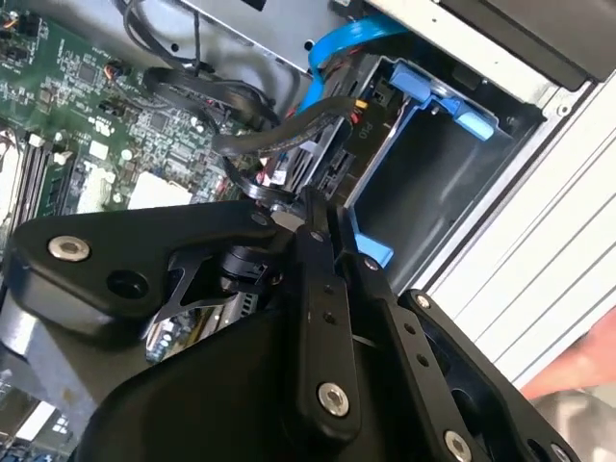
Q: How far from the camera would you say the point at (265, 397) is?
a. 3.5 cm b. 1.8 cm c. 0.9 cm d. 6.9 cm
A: d.
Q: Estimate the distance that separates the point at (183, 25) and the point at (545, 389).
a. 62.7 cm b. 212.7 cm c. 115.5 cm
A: a.
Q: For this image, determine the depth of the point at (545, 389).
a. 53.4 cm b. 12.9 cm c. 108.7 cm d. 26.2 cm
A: a.
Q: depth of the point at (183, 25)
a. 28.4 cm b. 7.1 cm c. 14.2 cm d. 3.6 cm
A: a.
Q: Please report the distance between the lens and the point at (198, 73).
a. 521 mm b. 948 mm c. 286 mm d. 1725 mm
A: c.
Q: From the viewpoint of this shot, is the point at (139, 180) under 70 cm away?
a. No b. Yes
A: b.
